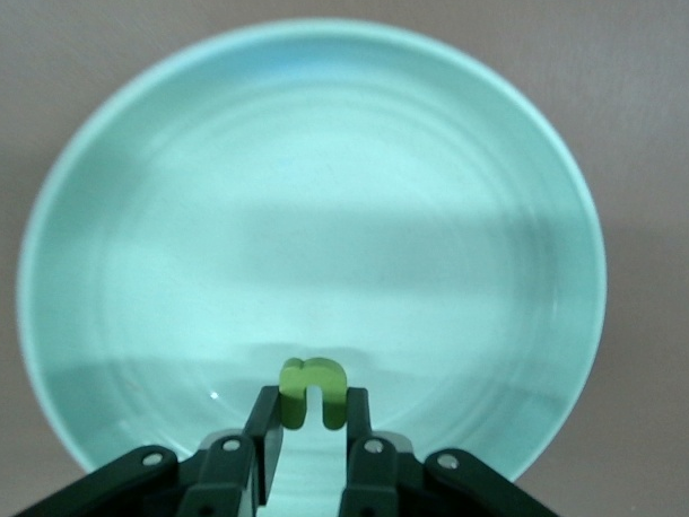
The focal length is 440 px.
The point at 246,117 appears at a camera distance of 14 centimetres.
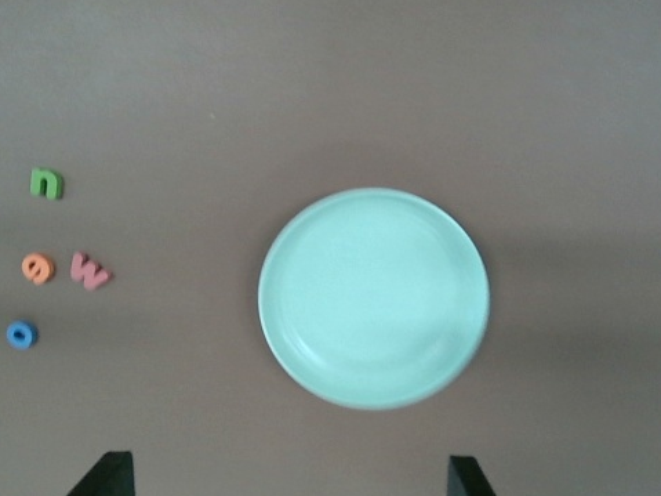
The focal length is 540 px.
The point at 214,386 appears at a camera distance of 51 centimetres.
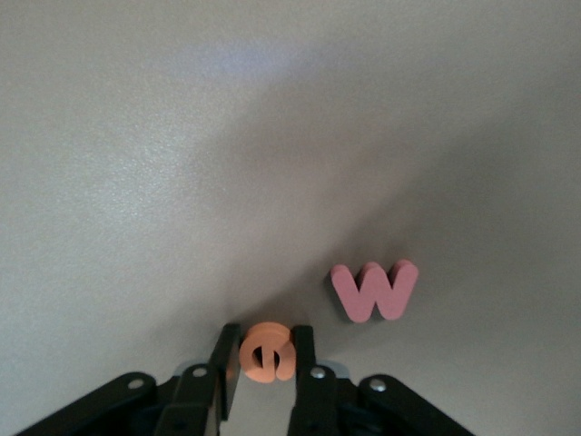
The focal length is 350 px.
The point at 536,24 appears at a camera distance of 14 centimetres.
